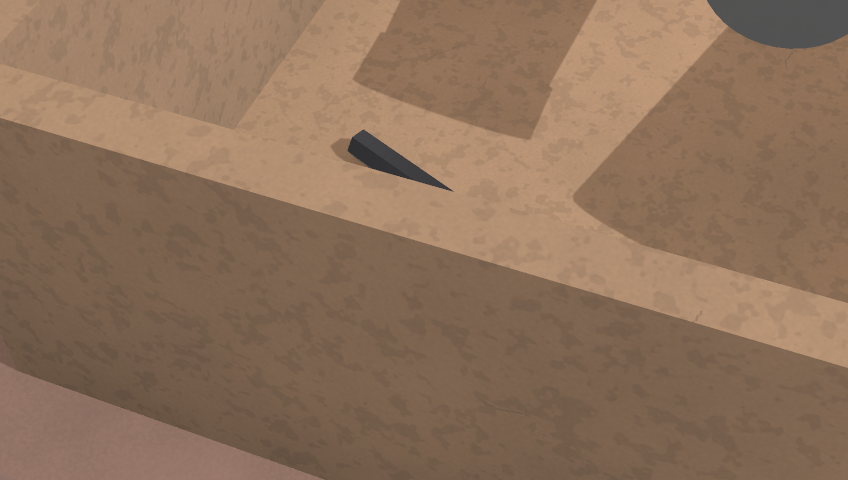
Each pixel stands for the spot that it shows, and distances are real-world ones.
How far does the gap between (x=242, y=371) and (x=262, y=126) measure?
8.9 centimetres

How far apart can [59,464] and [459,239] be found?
10.5 cm

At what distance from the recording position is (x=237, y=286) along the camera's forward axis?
190mm

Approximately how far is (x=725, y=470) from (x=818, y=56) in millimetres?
152

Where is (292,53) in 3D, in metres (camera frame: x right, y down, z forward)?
(-0.032, -0.045, 0.300)

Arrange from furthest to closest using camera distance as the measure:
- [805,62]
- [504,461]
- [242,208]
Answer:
[805,62]
[504,461]
[242,208]

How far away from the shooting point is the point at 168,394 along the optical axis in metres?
0.23

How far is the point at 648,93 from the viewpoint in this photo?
0.949ft

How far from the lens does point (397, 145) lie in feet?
0.91

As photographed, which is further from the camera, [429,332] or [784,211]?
[784,211]

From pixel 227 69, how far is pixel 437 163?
0.05 m

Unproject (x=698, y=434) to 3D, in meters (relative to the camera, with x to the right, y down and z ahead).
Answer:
(0.038, 0.027, 0.173)

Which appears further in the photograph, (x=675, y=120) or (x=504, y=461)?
(x=675, y=120)

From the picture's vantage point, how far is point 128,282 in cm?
20.2

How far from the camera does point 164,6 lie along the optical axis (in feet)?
0.78

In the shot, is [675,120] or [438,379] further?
[675,120]

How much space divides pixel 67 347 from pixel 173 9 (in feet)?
0.22

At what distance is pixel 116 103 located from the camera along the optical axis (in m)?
0.18

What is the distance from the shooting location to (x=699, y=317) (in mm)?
156

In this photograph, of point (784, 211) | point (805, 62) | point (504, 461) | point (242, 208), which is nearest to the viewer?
point (242, 208)

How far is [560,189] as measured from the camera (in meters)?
0.27

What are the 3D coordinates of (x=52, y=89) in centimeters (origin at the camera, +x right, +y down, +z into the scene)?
(-5.6, -2.3, 18.5)
